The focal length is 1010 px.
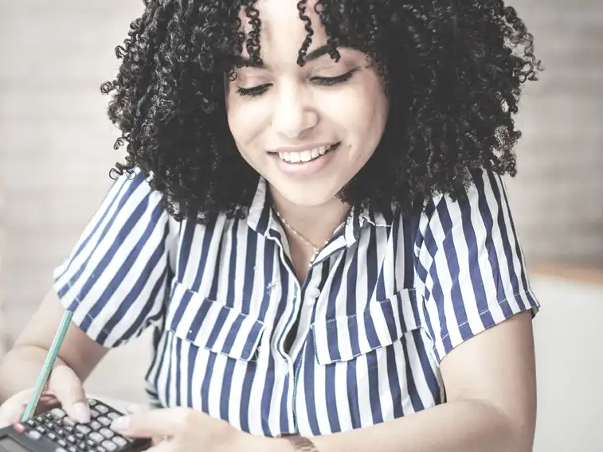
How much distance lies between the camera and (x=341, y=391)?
3.25ft

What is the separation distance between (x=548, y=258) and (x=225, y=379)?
212 cm

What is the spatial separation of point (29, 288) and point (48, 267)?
67 millimetres

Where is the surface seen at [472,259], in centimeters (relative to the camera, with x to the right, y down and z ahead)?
(15, 3, 94)

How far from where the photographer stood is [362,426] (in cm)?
99

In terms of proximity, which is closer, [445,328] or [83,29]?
[445,328]

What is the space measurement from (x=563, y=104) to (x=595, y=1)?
0.33 meters

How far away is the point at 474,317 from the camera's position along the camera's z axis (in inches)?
35.7

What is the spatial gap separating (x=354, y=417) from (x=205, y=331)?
177 millimetres

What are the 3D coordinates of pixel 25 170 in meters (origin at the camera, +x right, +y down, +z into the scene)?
(-0.62, -0.12, 2.22)

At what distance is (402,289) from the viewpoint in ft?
3.31

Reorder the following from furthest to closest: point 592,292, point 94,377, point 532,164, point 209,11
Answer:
1. point 532,164
2. point 94,377
3. point 592,292
4. point 209,11

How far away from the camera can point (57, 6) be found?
2242 mm

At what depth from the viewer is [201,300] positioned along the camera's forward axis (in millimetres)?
1051

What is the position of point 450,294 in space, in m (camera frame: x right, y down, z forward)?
(0.13, 0.06, 0.93)

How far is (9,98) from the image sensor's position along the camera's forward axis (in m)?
2.20

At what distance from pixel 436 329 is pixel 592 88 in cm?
230

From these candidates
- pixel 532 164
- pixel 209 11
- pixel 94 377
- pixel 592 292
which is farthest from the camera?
pixel 532 164

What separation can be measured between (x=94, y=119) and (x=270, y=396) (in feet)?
4.60

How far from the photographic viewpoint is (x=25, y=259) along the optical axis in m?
2.23

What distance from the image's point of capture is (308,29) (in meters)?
0.86

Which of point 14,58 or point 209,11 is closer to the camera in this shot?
point 209,11

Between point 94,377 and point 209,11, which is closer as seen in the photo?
point 209,11
